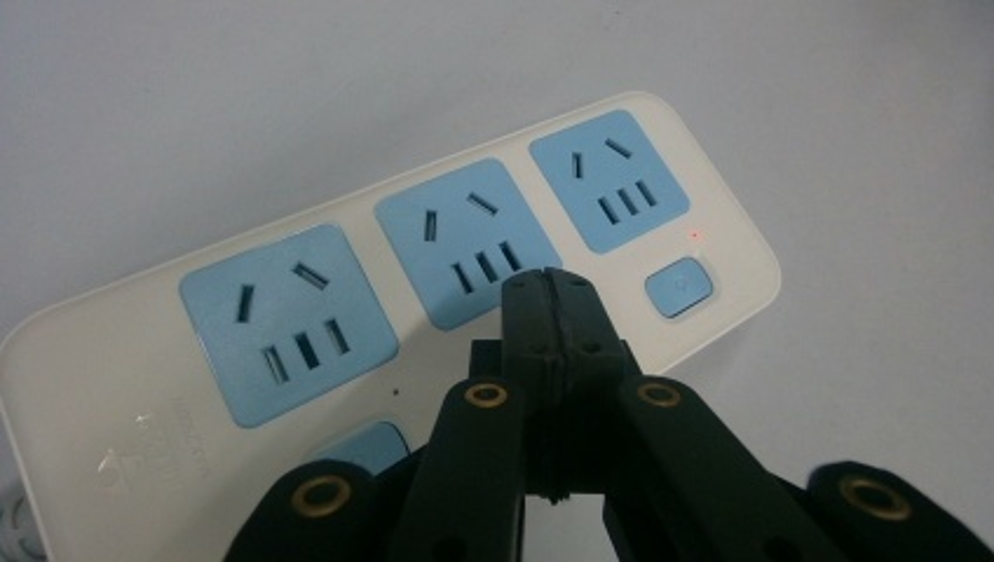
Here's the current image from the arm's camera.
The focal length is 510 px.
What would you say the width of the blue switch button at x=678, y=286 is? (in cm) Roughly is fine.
around 1 cm
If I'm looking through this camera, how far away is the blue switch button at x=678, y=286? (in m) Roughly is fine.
around 0.13 m
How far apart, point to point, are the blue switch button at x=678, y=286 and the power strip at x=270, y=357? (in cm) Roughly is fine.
around 9 cm
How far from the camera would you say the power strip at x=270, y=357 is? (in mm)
around 101 mm
